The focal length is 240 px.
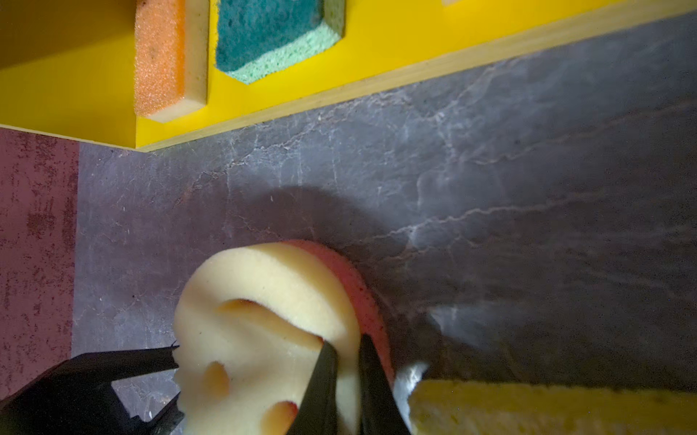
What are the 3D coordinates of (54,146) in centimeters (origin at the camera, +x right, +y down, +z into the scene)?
(-52.8, -11.2, 44.3)

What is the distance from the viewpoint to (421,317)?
100mm

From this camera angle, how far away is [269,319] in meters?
0.10

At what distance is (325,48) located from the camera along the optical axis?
0.363ft

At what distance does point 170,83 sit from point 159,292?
182 mm

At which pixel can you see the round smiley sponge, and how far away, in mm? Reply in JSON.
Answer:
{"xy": [249, 350], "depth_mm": 100}

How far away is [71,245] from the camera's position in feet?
1.52

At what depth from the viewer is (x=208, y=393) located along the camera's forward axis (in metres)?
0.11

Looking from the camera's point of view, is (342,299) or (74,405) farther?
(74,405)

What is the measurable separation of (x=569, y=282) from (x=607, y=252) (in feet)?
0.04

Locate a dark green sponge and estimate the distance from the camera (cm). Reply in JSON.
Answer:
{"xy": [269, 33], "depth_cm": 10.7}

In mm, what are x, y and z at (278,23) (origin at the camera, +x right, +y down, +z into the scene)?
(-28, -75, 104)

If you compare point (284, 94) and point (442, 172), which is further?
point (284, 94)

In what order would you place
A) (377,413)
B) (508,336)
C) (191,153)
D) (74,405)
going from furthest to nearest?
1. (191,153)
2. (74,405)
3. (508,336)
4. (377,413)

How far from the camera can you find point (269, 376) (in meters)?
0.10

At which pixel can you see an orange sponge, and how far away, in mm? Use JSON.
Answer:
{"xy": [160, 64], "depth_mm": 165}

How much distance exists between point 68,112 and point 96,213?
22.0 centimetres

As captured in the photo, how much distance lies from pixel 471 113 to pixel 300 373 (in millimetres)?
110

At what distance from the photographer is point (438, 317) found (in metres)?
0.10

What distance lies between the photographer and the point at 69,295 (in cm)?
46.7
